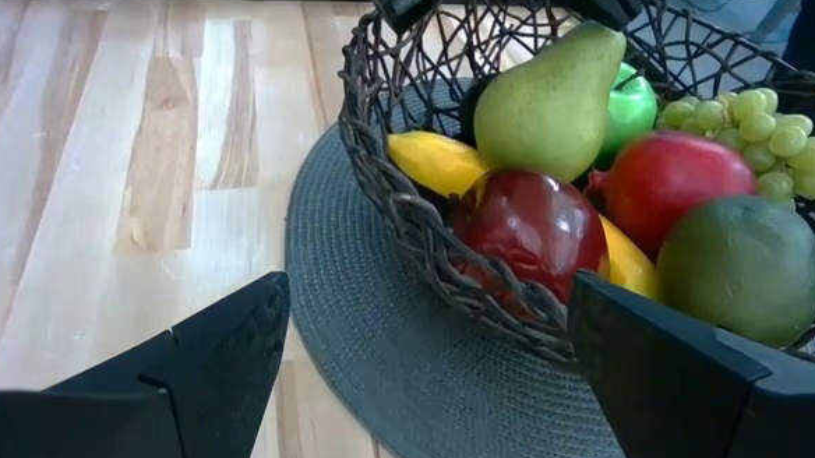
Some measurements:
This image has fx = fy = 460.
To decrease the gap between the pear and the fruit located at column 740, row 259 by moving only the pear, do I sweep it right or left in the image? right
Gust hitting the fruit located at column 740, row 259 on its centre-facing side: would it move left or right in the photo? right
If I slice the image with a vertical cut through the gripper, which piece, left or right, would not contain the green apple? left
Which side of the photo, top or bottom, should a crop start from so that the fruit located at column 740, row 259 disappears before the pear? bottom
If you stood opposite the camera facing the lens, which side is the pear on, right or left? left
